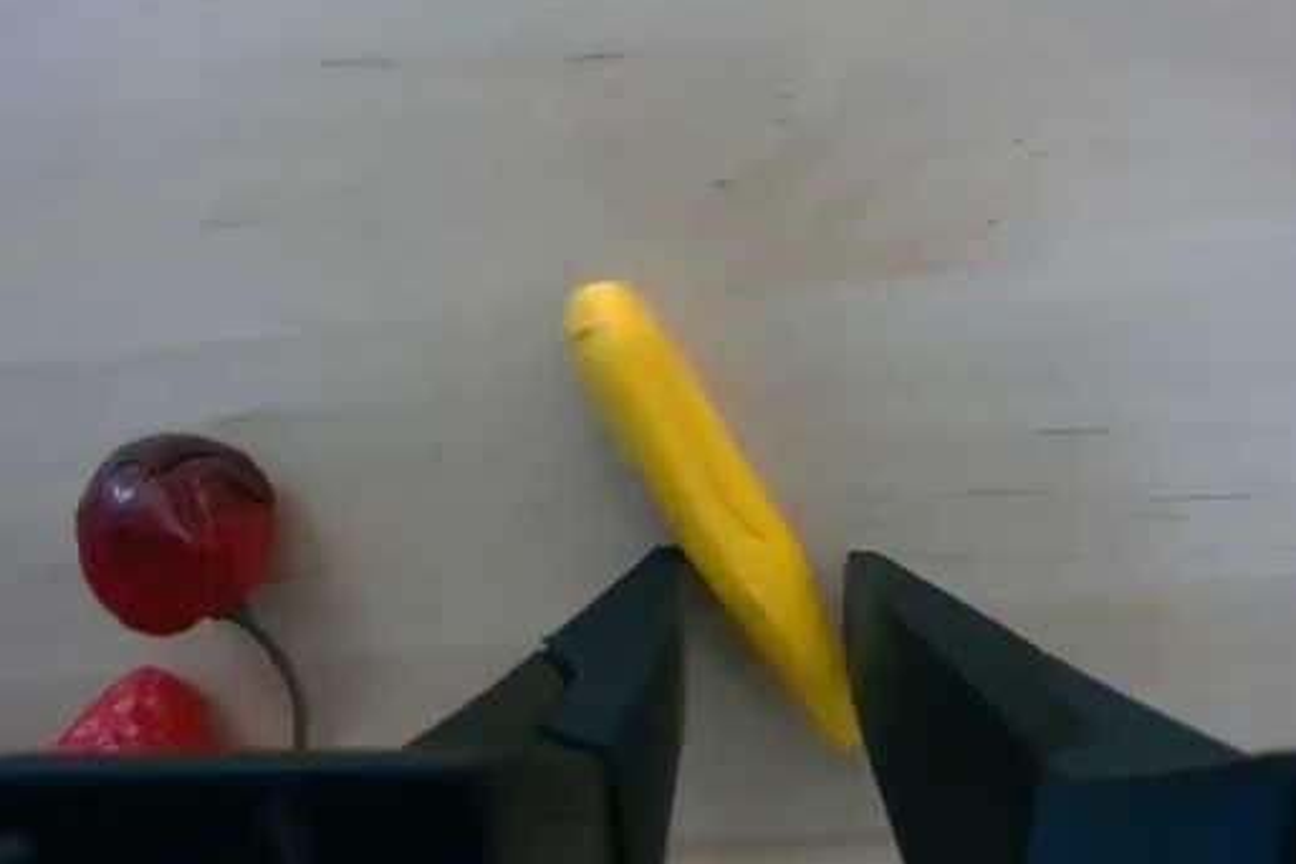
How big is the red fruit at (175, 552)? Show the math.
Real size ≈ 2.3 cm
Edge pixels: (175, 435), (175, 632)
Size in pixels = 632 − 435 = 197 px
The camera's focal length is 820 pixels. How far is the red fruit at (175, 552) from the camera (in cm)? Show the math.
Depth = focal length × real size / size in pixels = 820 × 2.3 / 197 = 9.6 cm
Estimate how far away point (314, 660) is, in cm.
11.2
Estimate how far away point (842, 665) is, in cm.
10.3
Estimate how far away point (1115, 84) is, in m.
0.099
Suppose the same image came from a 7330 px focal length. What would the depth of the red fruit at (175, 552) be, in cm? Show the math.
Depth = focal length × real size / size in pixels = 7330 × 2.3 / 197 = 85.6 cm
